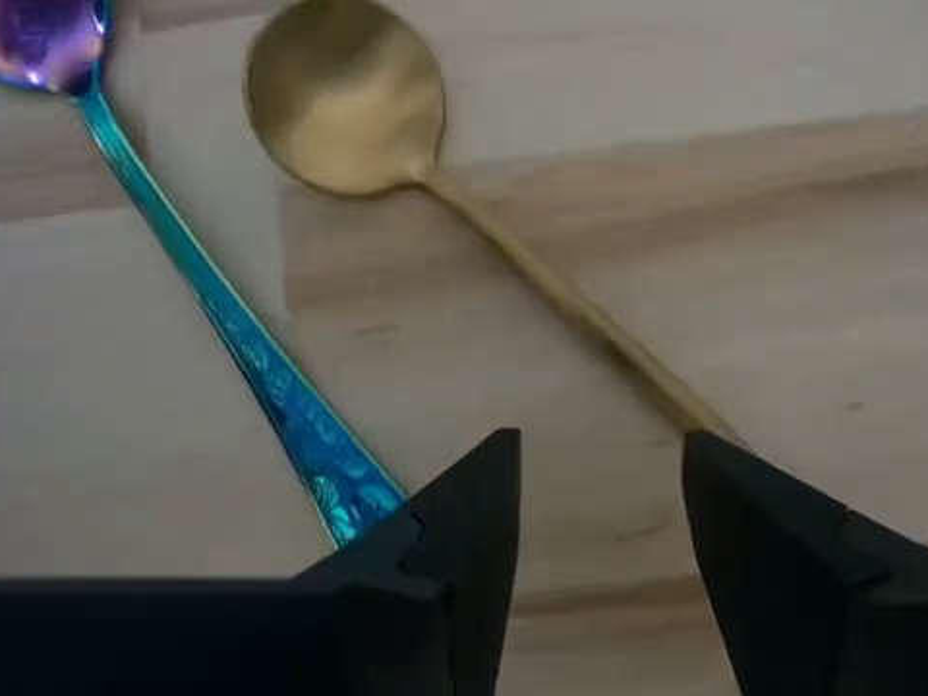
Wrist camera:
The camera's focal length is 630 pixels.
(1) With the camera looking straight north, which compass direction, east or west, leads from the gold spoon at column 345, row 93 toward the iridescent spoon at column 28, row 41? Return JSON.
Solution: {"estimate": "west"}
(2) If the image were flipped horizontally, which would be further left, the gold spoon at column 345, row 93 or the iridescent spoon at column 28, row 41? Return JSON.
Solution: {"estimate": "the gold spoon"}
